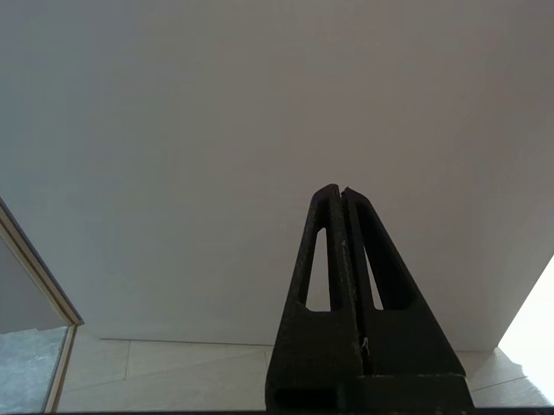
(1) What is the direct line distance between pixel [512, 336] and the point at [225, 144] (cm)? Reply in plain English.
Solution: Estimated: 82.3 cm.
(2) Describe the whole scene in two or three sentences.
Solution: A plain greyish-white surface fills most of the view, with a black gripper with slotted, tapering fingers in front of it. Pale tiles run along the bottom, and a thin tan-edged strip slants across the lower left corner. Bright light falls on the lower right edge.
(3) Pixel [512, 336] and pixel [385, 127]: which one is nearer to the camera? Reply in plain English.
Solution: Pixel [385, 127], by the look of it.
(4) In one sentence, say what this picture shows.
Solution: A black two-fingered gripper points toward a large, plain, pale surface, with light tiles visible along the bottom.
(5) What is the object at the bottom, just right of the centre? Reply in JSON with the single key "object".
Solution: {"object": "black robot gripper"}
